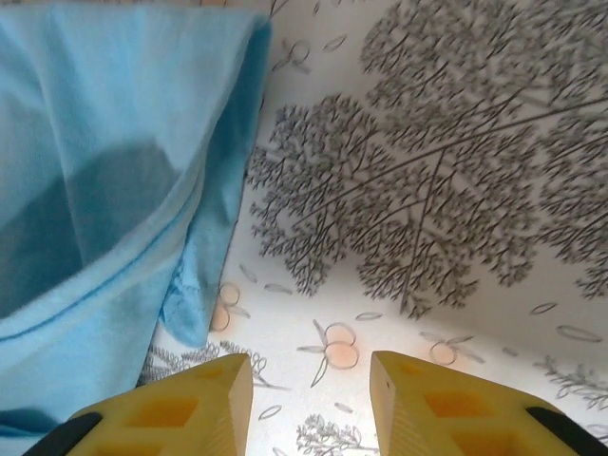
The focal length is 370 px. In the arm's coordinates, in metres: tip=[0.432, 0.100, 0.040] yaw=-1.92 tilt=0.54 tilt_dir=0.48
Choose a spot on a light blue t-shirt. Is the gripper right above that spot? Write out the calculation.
Light blue t-shirt: at (129, 104)
Where the gripper would land: (342, 335)
Error right in the image ≈ -0.074 m
Error up in the image ≈ 0.077 m
Image right, in the arm's axes = (cos(yaw), sin(yaw)) = (cos(-1.92), sin(-1.92)) = (-0.342, -0.940)
Image up, in the arm's axes = (-sin(yaw), cos(yaw)) = (0.940, -0.342)
Move = error right * image right + error up * image up = -0.074 * (-0.342, -0.940) + 0.077 * (0.940, -0.342) = (0.098, 0.043) m
Goal = tip + move = (0.432, 0.100) + (0.098, 0.043) = (0.530, 0.143) m
Length of the move = sqrt(0.098^2 + 0.043^2) = 0.107 m
Lined up (within 0.02 m)? 0.107 >= 0.02, so no
